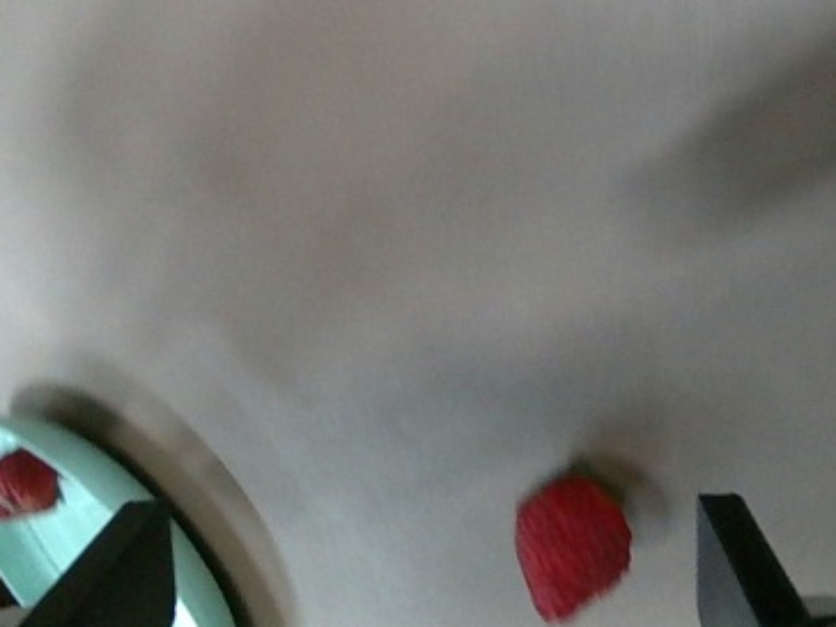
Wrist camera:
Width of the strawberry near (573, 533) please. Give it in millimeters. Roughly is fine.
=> 31
